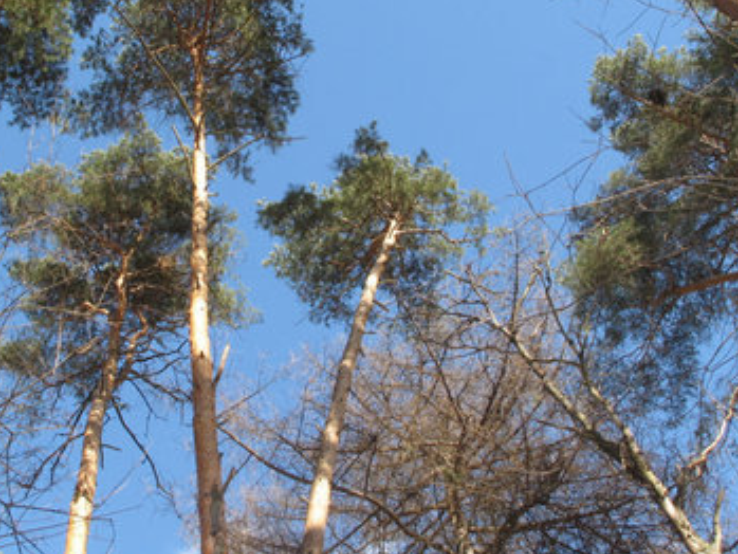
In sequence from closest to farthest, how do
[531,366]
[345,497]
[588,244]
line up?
[531,366] → [345,497] → [588,244]

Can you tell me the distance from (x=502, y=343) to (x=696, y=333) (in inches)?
193

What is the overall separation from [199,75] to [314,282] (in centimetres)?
303

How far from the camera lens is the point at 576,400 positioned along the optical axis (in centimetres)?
732

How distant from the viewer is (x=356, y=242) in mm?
10432

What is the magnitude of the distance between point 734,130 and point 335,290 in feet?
15.9

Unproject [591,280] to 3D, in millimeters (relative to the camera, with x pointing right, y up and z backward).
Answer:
(2529, -31, -10222)

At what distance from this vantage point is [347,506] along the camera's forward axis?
8.01 m

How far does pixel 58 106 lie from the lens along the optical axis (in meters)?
9.26

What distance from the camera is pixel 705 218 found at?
10.9 metres

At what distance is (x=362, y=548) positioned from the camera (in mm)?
7751

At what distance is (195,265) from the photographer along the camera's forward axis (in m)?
7.38

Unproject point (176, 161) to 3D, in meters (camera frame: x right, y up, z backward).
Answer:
(-2.52, 1.50, -11.00)

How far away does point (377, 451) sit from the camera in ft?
24.2

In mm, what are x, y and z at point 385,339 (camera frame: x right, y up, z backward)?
(158, -648, -9055)

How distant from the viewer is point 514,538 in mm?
7603

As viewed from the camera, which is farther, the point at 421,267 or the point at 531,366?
the point at 421,267

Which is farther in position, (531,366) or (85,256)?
(85,256)

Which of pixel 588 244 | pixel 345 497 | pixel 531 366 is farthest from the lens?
pixel 588 244

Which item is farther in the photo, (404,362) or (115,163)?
(115,163)

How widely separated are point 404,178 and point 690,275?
12.1 ft

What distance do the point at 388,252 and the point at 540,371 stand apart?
323cm

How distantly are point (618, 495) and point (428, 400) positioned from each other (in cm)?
172
